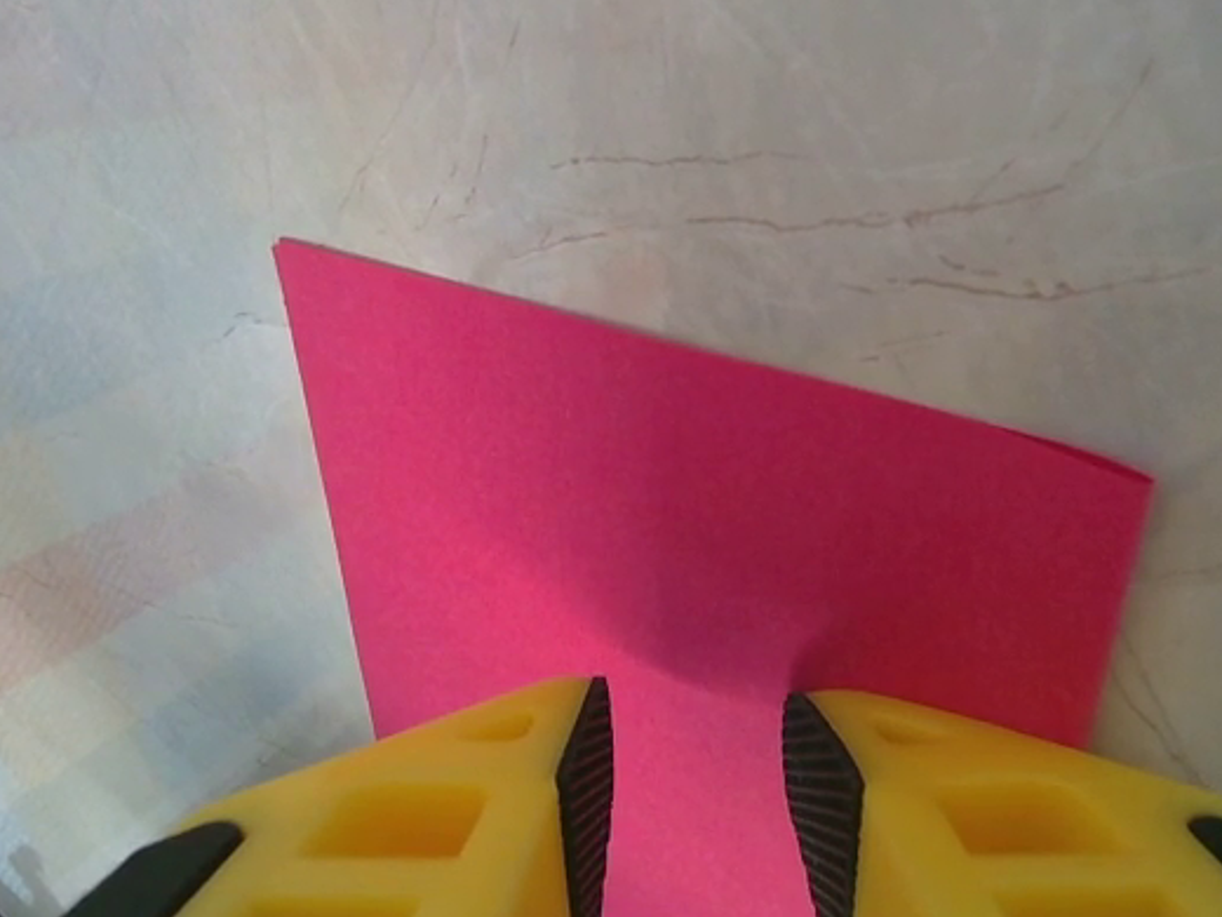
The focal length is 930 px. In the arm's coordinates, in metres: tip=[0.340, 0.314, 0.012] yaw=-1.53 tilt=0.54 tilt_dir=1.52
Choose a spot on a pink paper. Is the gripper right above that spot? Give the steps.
Pink paper: at (569, 494)
Where the gripper would land: (726, 703)
Gap right in the picture ≈ -0.019 m
Gap up in the picture ≈ 0.020 m
Picture right, in the arm's axes = (cos(yaw), sin(yaw)) = (cos(-1.53), sin(-1.53)) = (0.041, -0.999)
Picture up, in the arm's axes = (-sin(yaw), cos(yaw)) = (0.999, 0.041)
Move = gap right × picture right + gap up × picture up = -0.019 × (0.041, -0.999) + 0.020 × (0.999, 0.041) = (0.019, 0.020) m
Target = tip + move = (0.340, 0.314) + (0.019, 0.020) = (0.359, 0.334) m
Length of the move = √(0.019² + 0.020²) = 0.028 m
Lined up (within 0.02 m)? 0.028 ≥ 0.02, so no
